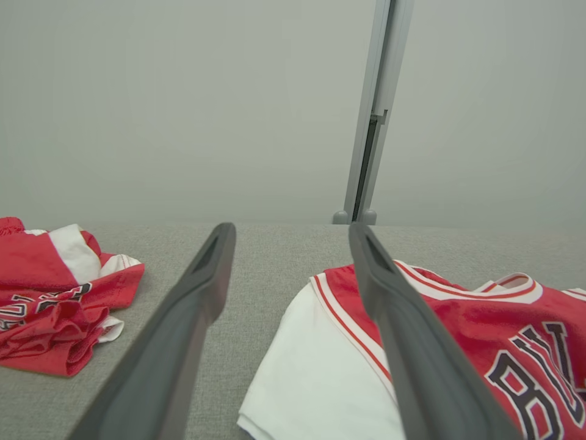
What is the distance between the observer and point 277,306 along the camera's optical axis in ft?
0.952

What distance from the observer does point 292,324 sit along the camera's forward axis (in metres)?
0.257

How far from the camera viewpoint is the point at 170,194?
2.500 feet

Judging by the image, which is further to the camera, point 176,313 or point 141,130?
point 141,130

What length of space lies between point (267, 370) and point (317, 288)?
10.1 centimetres

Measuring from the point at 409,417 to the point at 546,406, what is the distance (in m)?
0.185

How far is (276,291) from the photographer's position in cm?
31.1

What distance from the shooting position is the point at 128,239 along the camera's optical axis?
1.308 feet

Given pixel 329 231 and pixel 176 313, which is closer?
pixel 176 313

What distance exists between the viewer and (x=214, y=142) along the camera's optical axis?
0.718 m

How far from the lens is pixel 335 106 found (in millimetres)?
703

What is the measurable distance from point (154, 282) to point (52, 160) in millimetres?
611

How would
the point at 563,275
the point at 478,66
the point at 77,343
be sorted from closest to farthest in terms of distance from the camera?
1. the point at 77,343
2. the point at 563,275
3. the point at 478,66

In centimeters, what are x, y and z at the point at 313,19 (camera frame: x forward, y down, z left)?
(63.0, -41.7, -4.3)

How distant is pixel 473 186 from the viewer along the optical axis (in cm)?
81.8

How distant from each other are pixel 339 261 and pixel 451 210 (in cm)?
62.9

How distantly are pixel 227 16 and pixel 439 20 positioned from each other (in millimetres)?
456

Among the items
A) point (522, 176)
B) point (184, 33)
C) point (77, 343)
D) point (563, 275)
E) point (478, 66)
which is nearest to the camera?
point (77, 343)

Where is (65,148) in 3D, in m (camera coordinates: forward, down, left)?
(0.699, -0.164, 0.525)

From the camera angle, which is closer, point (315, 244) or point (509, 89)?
point (315, 244)

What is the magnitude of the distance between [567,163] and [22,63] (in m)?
1.362

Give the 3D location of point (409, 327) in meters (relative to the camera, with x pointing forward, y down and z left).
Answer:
(0.067, 0.025, -0.027)

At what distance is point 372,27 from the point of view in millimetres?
643
